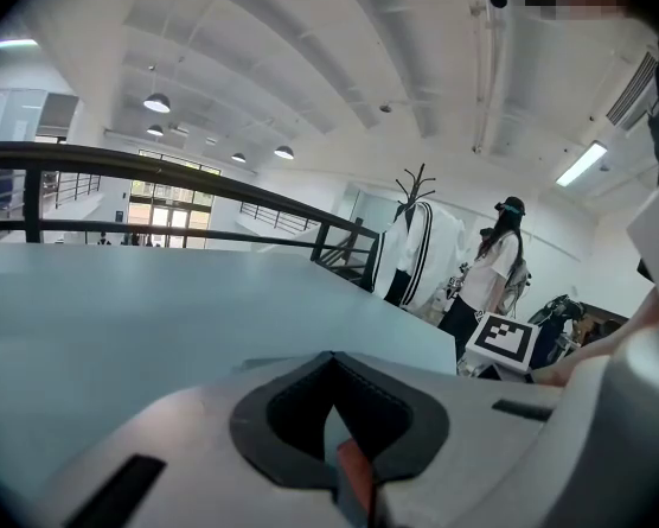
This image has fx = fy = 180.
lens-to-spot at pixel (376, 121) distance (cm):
378
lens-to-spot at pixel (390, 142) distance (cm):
383
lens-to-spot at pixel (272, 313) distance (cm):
37
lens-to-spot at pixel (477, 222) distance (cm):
306
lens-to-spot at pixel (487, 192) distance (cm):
283
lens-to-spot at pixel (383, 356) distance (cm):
34
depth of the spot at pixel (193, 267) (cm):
43
